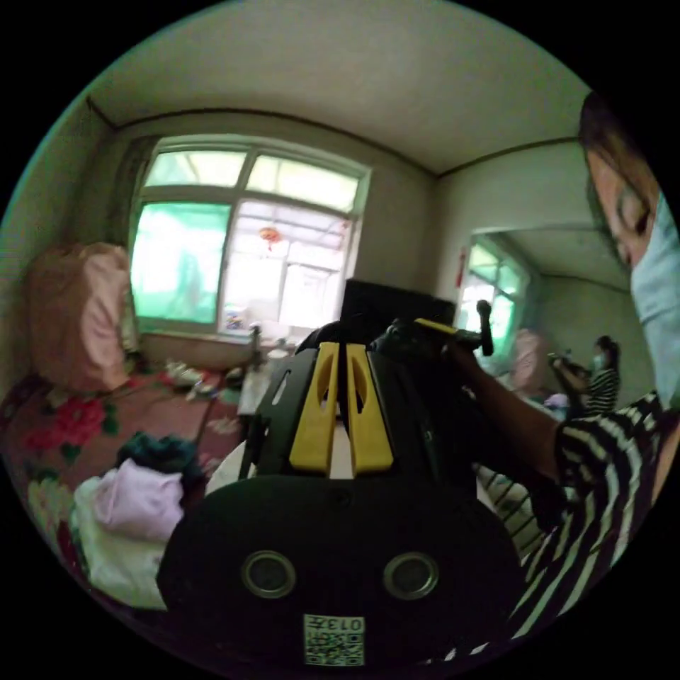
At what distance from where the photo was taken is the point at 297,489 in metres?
0.05
